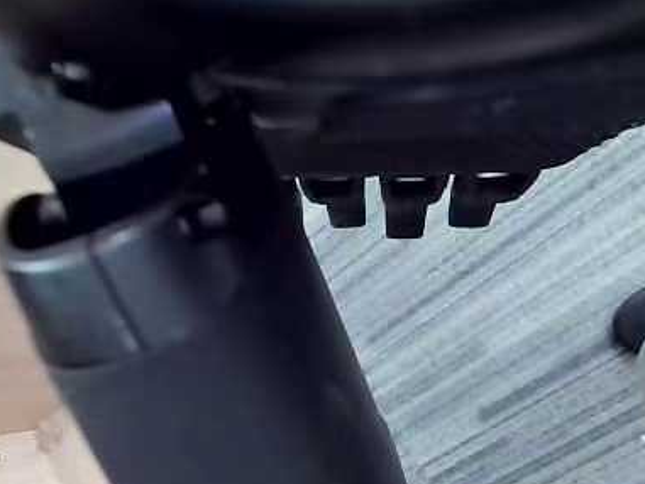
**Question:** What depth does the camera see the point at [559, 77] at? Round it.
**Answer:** 2 inches

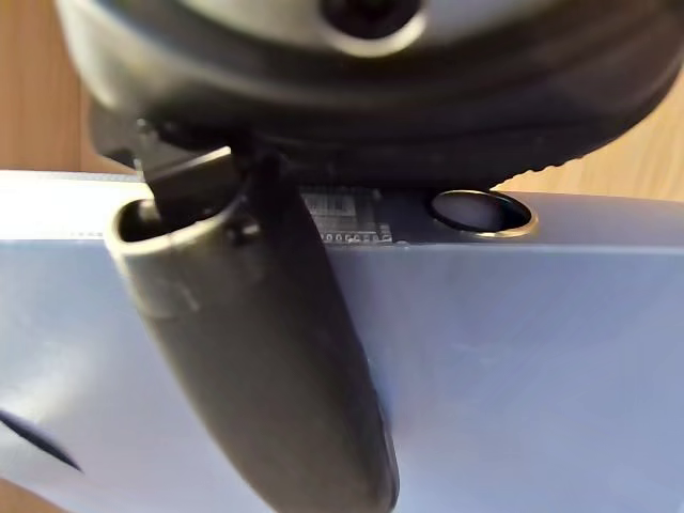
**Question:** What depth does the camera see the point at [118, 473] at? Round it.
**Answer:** 4 inches

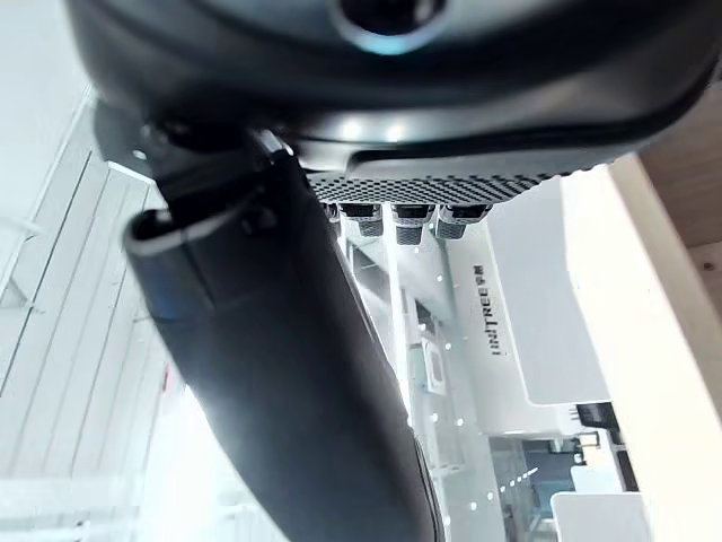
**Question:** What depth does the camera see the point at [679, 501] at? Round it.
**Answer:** 11 inches

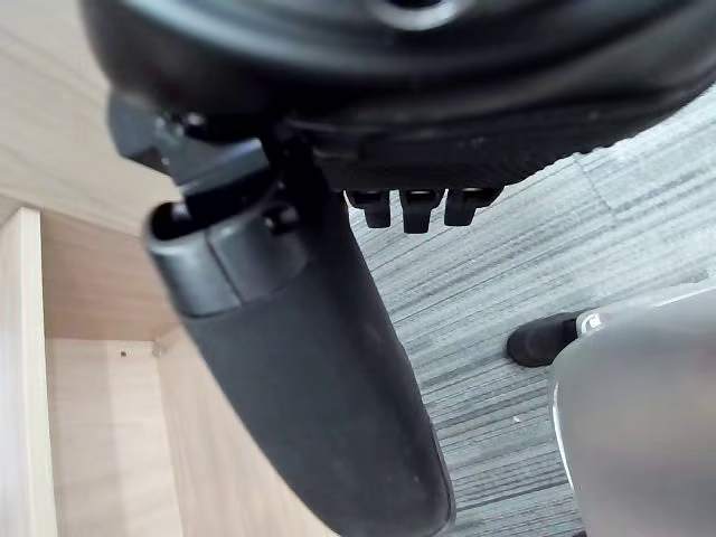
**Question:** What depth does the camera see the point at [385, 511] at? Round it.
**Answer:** 3 inches

